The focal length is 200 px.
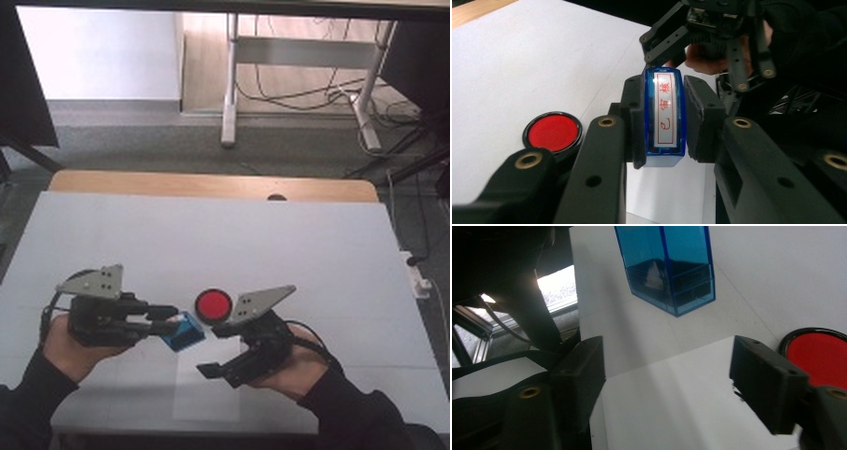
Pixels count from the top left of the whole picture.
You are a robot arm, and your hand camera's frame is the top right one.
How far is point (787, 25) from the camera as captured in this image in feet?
0.835

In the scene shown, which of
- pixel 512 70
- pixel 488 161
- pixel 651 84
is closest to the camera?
pixel 651 84

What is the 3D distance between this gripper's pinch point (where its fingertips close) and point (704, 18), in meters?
0.107

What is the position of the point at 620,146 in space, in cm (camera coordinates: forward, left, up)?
(6.7, 1.0, -1.1)

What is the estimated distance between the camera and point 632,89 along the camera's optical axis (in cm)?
9.7

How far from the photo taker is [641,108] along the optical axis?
8.4cm

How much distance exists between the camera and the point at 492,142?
0.237 meters

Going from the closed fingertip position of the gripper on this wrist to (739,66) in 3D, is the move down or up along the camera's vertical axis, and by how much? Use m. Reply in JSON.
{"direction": "up", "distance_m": 0.033}

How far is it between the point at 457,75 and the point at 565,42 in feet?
0.588

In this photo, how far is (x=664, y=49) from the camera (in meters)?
0.181

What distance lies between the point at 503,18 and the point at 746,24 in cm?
48.2

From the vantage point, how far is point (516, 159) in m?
0.060

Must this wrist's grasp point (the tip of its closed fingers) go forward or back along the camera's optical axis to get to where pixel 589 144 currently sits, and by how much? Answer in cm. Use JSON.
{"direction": "back", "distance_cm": 4.2}

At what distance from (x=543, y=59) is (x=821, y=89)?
0.516m

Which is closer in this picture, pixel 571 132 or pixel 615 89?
pixel 571 132

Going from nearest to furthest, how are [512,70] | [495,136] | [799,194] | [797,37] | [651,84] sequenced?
[799,194] → [651,84] → [495,136] → [797,37] → [512,70]

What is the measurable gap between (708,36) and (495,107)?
0.283m

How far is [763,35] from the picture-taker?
0.171 m

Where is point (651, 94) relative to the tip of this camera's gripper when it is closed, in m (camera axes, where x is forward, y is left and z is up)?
(-0.013, 0.004, 0.003)

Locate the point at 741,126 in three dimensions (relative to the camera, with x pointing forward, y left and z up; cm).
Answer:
(7.6, -3.5, -0.5)

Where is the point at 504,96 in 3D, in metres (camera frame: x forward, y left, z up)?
(0.286, 0.207, 0.022)

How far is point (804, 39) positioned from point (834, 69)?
135 millimetres

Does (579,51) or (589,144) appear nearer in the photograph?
(589,144)

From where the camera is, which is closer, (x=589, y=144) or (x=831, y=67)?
(x=589, y=144)

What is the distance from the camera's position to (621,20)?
527 millimetres

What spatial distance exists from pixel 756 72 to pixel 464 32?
48.1cm

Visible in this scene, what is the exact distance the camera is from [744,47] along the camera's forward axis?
18.1 cm
